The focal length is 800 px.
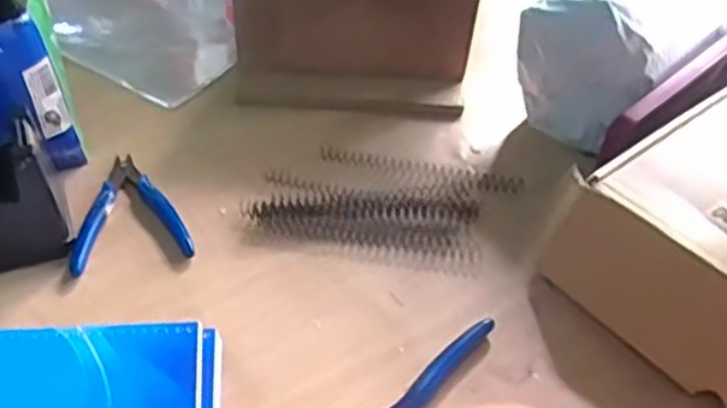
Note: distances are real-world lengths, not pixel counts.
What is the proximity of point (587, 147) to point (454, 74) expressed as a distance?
0.131 meters

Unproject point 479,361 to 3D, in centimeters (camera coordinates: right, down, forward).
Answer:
(7.6, 10.4, 53.7)

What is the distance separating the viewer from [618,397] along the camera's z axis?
527 millimetres

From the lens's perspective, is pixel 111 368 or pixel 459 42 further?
pixel 459 42

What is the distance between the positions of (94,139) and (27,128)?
0.124 meters

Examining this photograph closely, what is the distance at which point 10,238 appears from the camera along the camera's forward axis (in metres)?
0.552

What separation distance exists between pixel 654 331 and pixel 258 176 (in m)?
0.312

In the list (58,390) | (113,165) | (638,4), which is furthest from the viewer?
(638,4)

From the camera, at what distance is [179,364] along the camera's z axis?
454 millimetres

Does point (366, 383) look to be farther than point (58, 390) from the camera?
Yes

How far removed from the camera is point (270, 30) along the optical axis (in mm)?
699

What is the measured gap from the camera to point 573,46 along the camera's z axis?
633 mm

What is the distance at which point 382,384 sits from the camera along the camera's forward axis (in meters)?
0.518

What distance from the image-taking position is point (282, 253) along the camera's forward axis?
59.8 cm

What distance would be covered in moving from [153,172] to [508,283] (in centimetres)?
29.4

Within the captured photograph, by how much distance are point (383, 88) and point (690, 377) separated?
13.60 inches

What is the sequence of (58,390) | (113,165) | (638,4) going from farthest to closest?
(638,4) → (113,165) → (58,390)

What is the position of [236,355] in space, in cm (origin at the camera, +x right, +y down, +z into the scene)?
(-8.6, 10.2, 53.2)

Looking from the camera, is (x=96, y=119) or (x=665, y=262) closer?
(x=665, y=262)

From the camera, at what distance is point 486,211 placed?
624mm

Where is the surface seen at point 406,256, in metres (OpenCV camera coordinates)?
(0.031, 0.039, 0.596)

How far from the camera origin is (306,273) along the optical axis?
1.922 feet

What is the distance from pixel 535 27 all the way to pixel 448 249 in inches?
7.72
